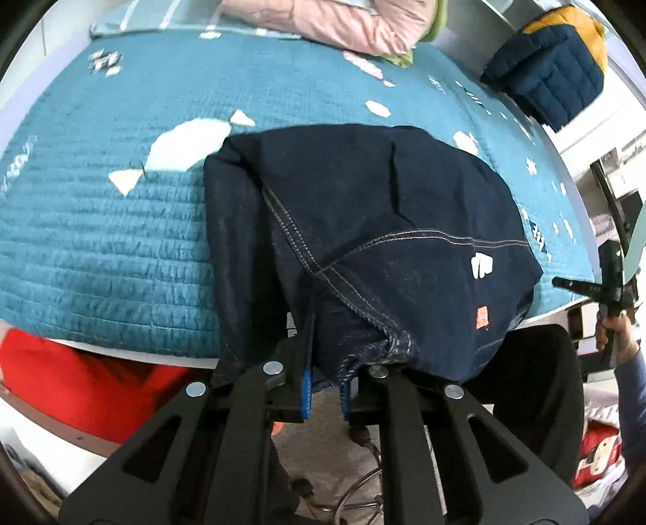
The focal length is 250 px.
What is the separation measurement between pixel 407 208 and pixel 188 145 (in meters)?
0.219

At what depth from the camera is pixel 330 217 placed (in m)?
0.166

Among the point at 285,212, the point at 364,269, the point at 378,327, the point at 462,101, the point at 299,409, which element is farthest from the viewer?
the point at 462,101

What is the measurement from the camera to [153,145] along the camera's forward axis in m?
0.192

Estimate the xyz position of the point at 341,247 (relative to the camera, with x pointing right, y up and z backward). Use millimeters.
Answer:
(12, 8, -154)

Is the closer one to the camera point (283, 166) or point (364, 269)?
point (364, 269)

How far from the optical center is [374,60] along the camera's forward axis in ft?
1.403

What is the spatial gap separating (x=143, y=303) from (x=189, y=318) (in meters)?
0.042

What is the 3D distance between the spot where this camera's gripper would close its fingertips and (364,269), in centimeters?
3.9

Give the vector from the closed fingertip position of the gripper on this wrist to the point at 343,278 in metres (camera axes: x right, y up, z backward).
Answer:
(0.011, 0.026, -0.002)

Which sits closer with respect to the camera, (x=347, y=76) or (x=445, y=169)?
(x=445, y=169)

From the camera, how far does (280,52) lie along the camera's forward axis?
1.044 ft

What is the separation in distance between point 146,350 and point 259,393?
15.1cm

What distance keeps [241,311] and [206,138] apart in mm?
185

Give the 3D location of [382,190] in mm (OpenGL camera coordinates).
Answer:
(47, 56, -188)

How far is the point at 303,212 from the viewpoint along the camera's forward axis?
165mm

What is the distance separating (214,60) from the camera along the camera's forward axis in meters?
0.261

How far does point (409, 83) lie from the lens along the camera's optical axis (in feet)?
1.433

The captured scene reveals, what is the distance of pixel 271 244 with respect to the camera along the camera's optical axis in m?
0.173

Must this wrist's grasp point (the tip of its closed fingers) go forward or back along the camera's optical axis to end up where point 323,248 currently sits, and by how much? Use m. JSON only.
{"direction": "forward", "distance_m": 0.023}

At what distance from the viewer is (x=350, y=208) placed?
0.566ft

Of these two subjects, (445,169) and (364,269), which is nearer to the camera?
(364,269)

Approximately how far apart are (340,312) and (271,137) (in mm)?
160

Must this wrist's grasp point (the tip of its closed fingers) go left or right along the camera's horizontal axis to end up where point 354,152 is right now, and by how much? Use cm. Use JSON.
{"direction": "right", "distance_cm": 2.7}

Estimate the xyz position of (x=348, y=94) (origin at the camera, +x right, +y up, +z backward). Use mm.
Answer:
(40, 263, -328)

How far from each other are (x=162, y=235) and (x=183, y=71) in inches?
10.55

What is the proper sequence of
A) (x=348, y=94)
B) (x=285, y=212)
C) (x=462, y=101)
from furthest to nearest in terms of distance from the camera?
(x=462, y=101) → (x=348, y=94) → (x=285, y=212)
